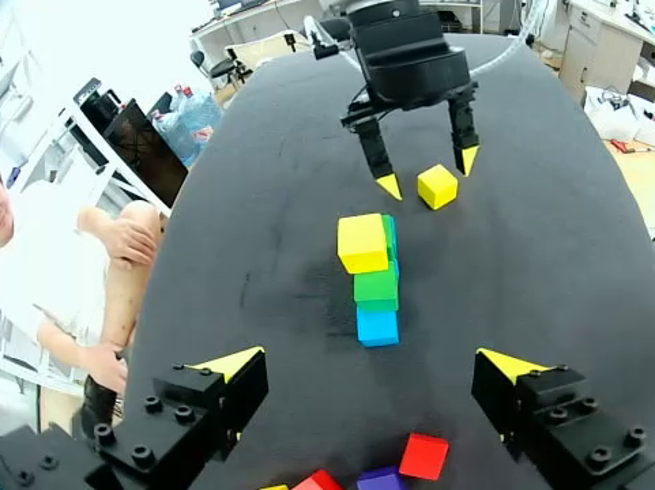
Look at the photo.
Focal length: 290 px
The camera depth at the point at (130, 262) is 21.8 inches.
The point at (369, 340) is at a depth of 8.5 inches.
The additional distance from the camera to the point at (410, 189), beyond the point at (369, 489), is 6.1 inches.
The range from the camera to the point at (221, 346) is 10.9 inches.
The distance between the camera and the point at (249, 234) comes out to 13.4 inches.
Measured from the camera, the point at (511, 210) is 10.2 inches away.
